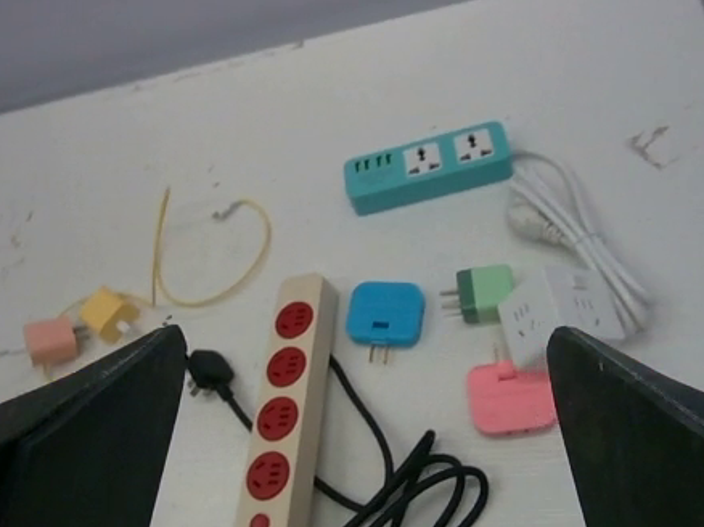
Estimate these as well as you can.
From the viewpoint of this photo, the black plug is 552 millimetres away.
From the viewpoint of this photo, the beige socket strip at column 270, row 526 is 446 millimetres away.
Relative to the end effector, the black plug falls on the left.
With respect to the fingers, the beige socket strip is located on the left.
